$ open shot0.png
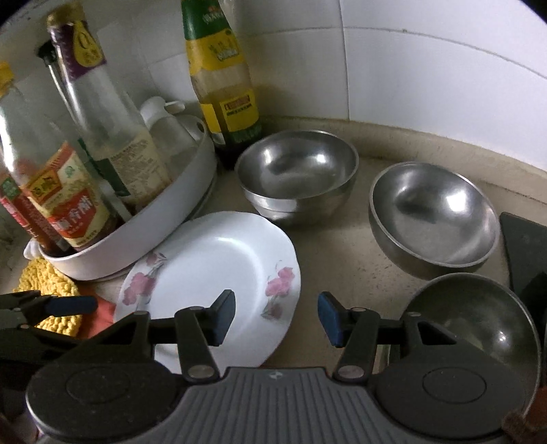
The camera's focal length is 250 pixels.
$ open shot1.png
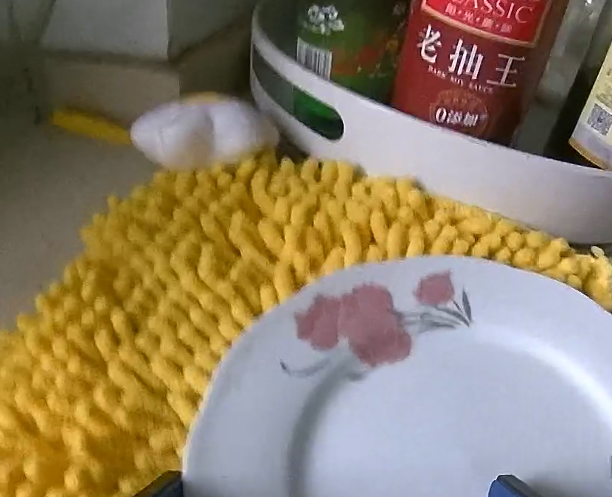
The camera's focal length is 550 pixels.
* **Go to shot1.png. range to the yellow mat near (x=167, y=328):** 19.1 centimetres
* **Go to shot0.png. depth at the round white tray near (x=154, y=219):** 22.7 centimetres
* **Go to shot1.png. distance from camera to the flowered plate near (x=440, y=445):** 15.0 centimetres
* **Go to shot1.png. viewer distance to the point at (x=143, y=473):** 15.2 centimetres
